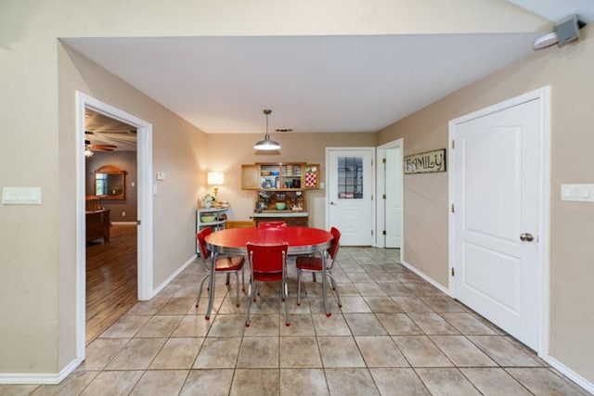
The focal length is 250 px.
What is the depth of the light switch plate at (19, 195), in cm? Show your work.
Opposite edges: (1, 195), (41, 196)
True span ≈ 27.0 cm
Span in the image = √((41 − 1)² + (196 − 195)²) = 40 px
Depth = focal length × true span / span in the image = 250 × 27.0 / 40 = 168.8 cm
